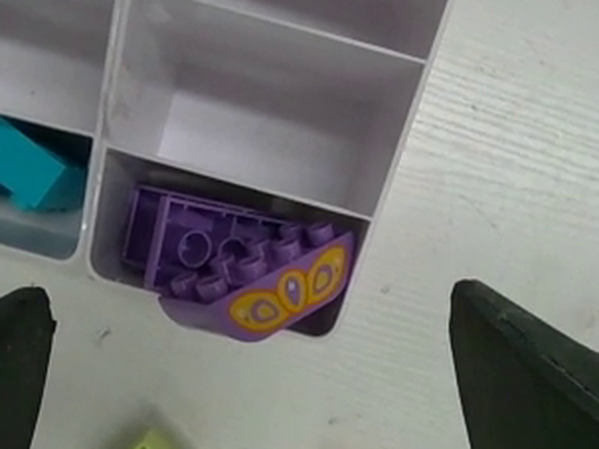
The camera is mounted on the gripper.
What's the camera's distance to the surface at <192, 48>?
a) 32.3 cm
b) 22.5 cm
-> a
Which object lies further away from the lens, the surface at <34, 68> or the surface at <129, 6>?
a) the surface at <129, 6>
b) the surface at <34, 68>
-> b
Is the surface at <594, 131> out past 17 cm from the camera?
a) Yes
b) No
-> a
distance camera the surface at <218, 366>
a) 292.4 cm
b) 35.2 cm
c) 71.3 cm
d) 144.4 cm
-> b
